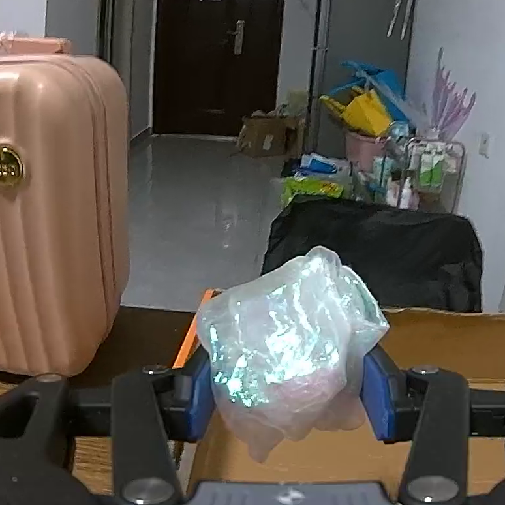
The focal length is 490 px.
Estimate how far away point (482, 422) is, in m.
0.096
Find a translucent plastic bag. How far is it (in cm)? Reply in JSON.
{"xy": [289, 338], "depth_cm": 13.1}
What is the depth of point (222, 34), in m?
4.291
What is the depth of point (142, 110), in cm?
428.2
